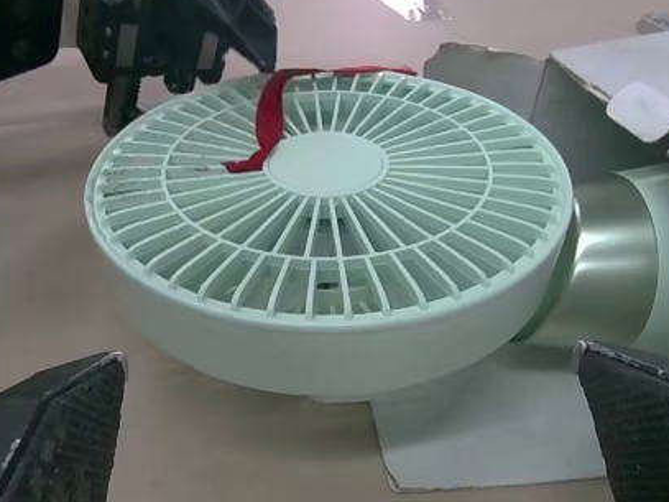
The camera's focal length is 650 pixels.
[request] how wide the fan at (362, 265) is? Write numbers in words.
[reply] twelve centimetres
[request] Estimate the distance between the camera and the fan at (362, 265). Write numbers in words.
[reply] sixteen centimetres
